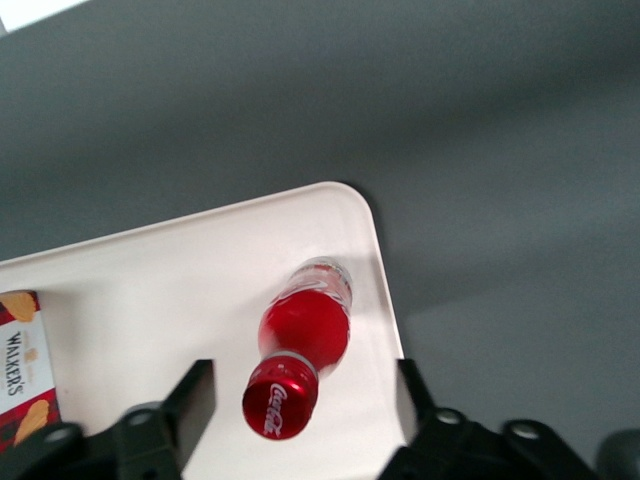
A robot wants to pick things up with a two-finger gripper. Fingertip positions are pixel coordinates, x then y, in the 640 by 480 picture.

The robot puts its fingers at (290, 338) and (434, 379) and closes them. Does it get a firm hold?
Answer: No

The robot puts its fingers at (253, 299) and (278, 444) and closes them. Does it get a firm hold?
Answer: Yes

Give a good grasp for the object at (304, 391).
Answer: [[236, 353], [342, 389]]

